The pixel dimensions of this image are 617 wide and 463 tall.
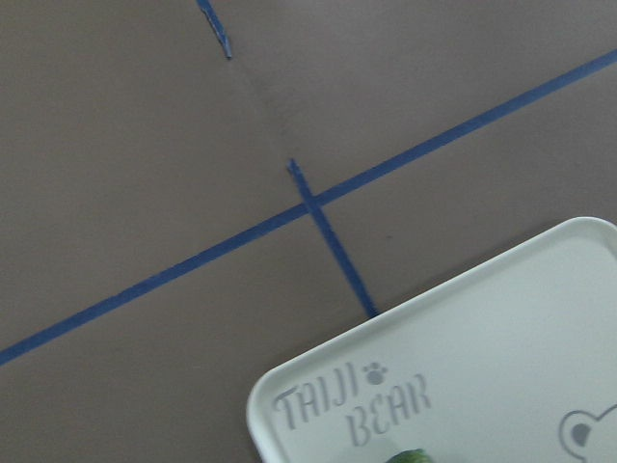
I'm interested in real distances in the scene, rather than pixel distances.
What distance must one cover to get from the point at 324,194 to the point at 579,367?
22.4cm

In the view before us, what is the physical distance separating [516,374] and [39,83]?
447 millimetres

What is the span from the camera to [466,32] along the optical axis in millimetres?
383

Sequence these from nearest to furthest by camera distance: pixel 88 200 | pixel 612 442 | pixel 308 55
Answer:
pixel 612 442 → pixel 88 200 → pixel 308 55

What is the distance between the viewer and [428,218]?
348 mm

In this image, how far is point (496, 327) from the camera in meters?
0.327

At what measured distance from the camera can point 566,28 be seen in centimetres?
38.1

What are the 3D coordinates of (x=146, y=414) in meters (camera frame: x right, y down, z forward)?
(-0.117, 0.130, 0.322)

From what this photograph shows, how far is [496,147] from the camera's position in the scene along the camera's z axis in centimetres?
35.9

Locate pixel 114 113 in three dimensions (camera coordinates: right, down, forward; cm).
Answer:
(-16.3, -10.1, 37.4)

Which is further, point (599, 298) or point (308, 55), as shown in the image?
point (308, 55)

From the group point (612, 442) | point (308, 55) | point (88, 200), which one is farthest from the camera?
point (308, 55)

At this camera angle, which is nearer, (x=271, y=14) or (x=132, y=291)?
(x=132, y=291)

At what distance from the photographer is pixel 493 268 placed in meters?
0.335

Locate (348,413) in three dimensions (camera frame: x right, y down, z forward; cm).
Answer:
(2.8, 12.7, 31.7)

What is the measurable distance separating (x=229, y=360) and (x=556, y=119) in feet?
1.052

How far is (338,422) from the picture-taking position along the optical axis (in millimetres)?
316

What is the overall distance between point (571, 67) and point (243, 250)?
0.311m

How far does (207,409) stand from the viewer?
1.057ft

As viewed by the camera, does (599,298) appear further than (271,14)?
No

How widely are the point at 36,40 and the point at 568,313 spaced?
491 mm

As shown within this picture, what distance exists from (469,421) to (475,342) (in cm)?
5.4

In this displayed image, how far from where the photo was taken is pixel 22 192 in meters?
0.361
